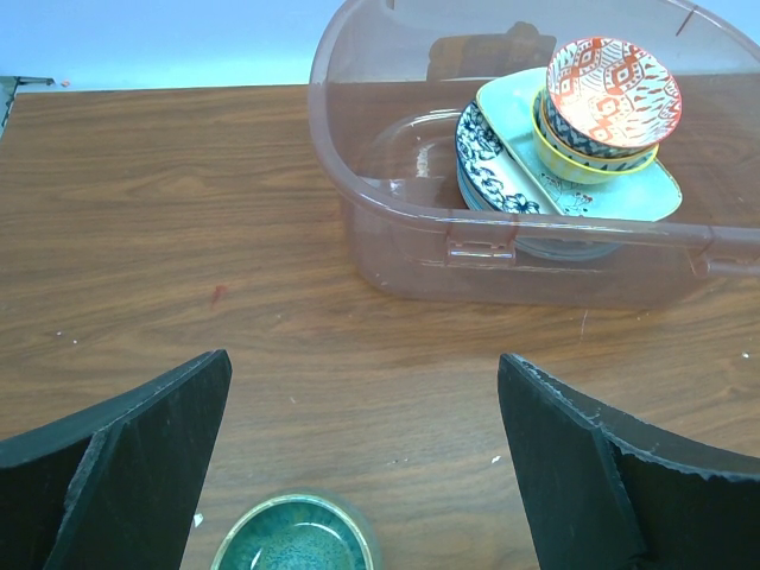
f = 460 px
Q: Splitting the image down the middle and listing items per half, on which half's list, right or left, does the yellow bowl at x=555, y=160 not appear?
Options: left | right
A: left
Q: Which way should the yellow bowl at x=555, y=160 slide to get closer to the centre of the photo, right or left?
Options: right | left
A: left
